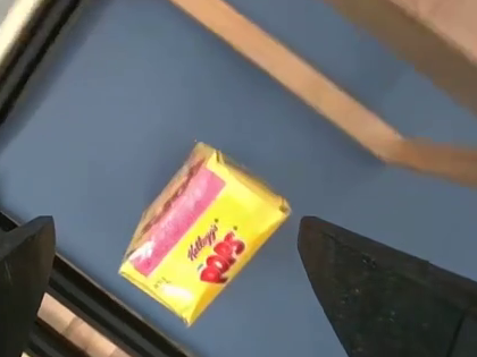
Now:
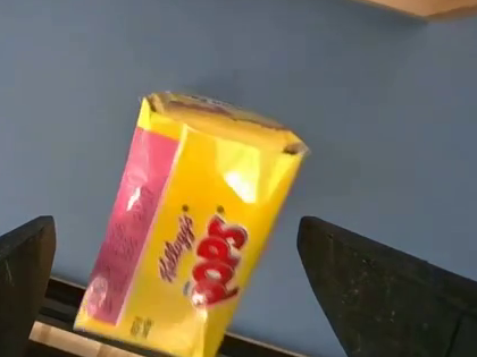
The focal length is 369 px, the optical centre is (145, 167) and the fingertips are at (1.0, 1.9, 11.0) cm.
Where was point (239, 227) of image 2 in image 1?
[241, 241]
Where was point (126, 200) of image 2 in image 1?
[183, 204]
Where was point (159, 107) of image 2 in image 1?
[221, 161]
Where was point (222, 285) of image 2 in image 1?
[220, 272]
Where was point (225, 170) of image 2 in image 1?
[245, 207]
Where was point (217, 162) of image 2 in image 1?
[242, 201]
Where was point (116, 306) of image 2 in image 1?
[152, 266]
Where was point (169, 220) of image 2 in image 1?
[205, 224]
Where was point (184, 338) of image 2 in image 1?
[185, 300]
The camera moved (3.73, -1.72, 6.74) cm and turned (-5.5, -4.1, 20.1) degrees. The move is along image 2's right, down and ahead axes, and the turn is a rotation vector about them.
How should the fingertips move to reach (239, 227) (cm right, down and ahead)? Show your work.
In image 1: (241, 241)
Lens distortion: small
Without the rotation = (241, 241) rotated by (5.5, 4.1, -20.1) degrees = (282, 164)
Shift in y = 164 - 227 = -63 px
Pixels from centre = 164 - 167 = -3 px
Depth = (focal length × move down - pixels from centre × move ahead) / shift = (369 × (-1.72) - (-3) × 6.74) / (-63) = (-634.68 - (-20.22)) / (-63) = -614.46 / (-63) = 9.8 cm
Right of the camera = (x - centre x) × depth / focal length = (239 - 145) × 9.8 / 369 = 2.5 cm
Down from the camera = (y - centre y) × depth / focal length = (227 - 167) × 9.8 / 369 = 1.6 cm
Offset = (right, down, depth) - fingertips = (2.5, 1.6, 9.8) - (1.0, 1.9, 11.0) = (1.5, -0.3, -1.2) cm
Would closing now pinch that exact spot? yes
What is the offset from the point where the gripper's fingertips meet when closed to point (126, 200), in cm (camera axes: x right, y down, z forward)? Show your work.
In image 1: (183, 204)
Lens distortion: small
Without the rotation = (183, 204) rotated by (5.5, 4.1, -20.1) degrees = (214, 149)
Shift in x = 214 - 126 = 88 px
Pixels from centre = 214 - 145 = 69 px
Depth = (focal length × move right - pixels from centre × move ahead) / shift = (369 × 3.73 - 69 × 6.74) / 88 = (1376.37 - 465.06) / 88 = 911.31 / 88 = 10.4 cm
Right of the camera = (x - centre x) × depth / focal length = (126 - 145) × 10.4 / 369 = -0.5 cm
Down from the camera = (y - centre y) × depth / focal length = (200 - 167) × 10.4 / 369 = 0.9 cm
Offset = (right, down, depth) - fingertips = (-0.5, 0.9, 10.4) - (1.0, 1.9, 11.0) = (-1.5, -1.0, -0.6) cm
Would closing now pinch that exact spot? maybe
